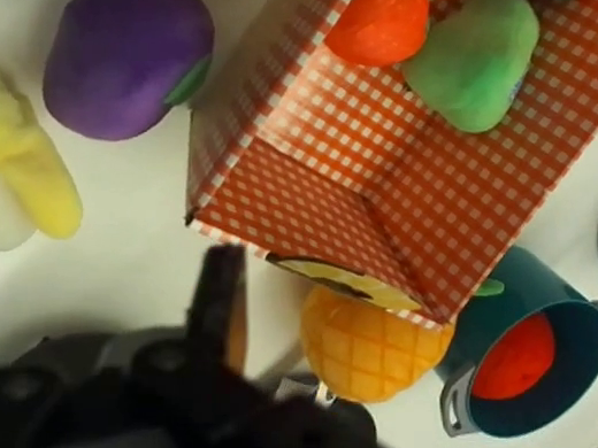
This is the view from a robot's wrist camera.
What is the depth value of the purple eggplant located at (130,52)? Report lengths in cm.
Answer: 36.3 cm.
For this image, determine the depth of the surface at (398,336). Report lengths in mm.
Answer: 499 mm.
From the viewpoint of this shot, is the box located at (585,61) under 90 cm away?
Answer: Yes.
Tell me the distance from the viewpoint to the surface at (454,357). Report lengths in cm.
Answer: 54.5 cm.
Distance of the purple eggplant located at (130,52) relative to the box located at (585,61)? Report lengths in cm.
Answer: 25.1 cm.
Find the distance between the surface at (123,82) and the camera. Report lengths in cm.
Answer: 36.6 cm.
